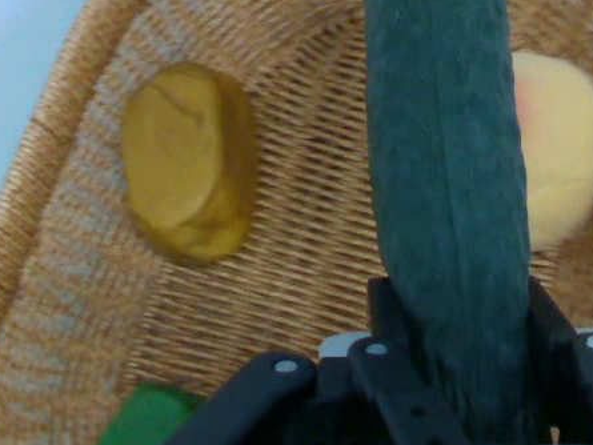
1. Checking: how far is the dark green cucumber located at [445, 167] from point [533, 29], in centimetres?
~22.3 centimetres
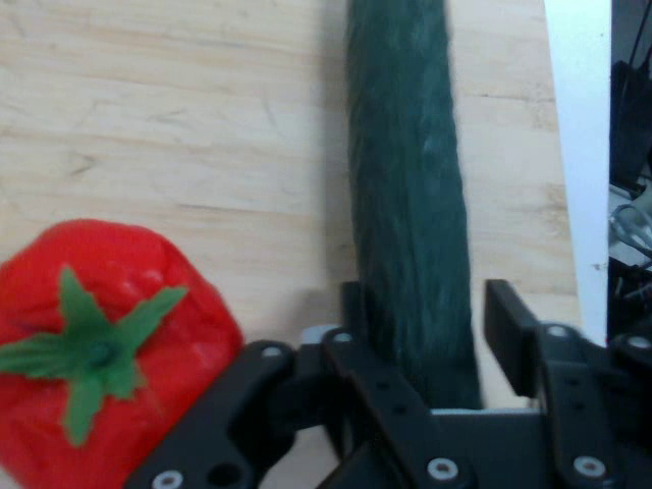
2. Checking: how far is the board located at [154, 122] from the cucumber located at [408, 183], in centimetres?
~10.6 centimetres
